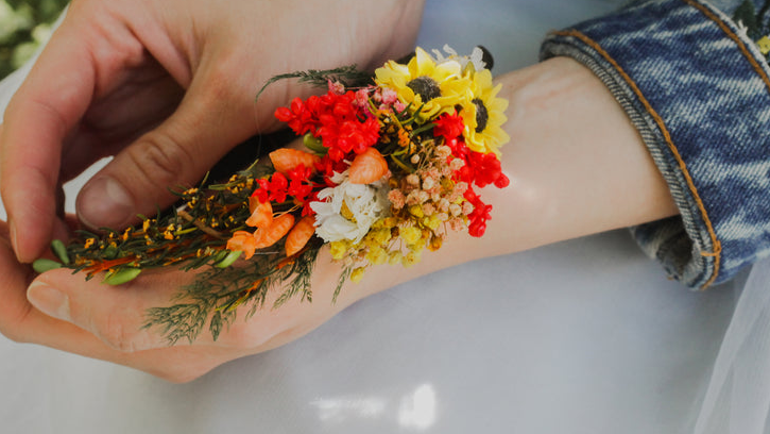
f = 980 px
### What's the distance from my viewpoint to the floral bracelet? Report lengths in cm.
26.7 centimeters.

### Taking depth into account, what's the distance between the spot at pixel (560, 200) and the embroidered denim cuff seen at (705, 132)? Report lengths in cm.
4.8 centimeters.

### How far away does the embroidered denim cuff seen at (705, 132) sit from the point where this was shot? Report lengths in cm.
29.9 centimeters.

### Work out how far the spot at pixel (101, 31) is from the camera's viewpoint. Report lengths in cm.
33.2 centimeters.

